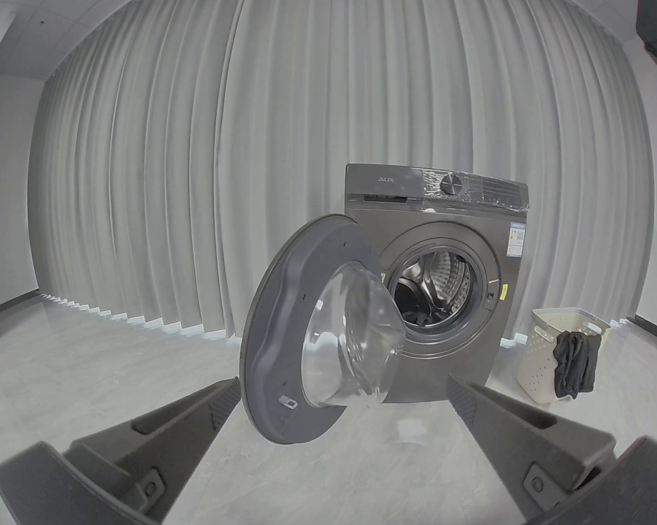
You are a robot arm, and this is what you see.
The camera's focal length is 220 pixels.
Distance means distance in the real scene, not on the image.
Question: How far is the spot at [454, 309] from the spot at [493, 147]? No need to be exact. Use a full sentence.
Answer: Between the spot at [454, 309] and the spot at [493, 147], the distance is 0.88 metres.

Question: How far does the spot at [313, 236] lie from the point of view of this shot? No need to be exact. Use a full sentence.
Answer: The spot at [313, 236] sits 0.31 metres from the camera.

Question: From this vantage point, how far off is the spot at [199, 296]? No need to be exact. Use a full sentence.
Answer: Measured from the camera, the spot at [199, 296] is 1.16 metres away.

Question: how far the spot at [199, 296] from the spot at [313, 236]
No need to be exact. Use a full sentence.
Answer: Taking depth into account, the spot at [199, 296] and the spot at [313, 236] are 1.14 metres apart.

Question: Please verify whether the lens is less than 0.4 metres from the spot at [488, 153]. (Y/N)
Answer: N

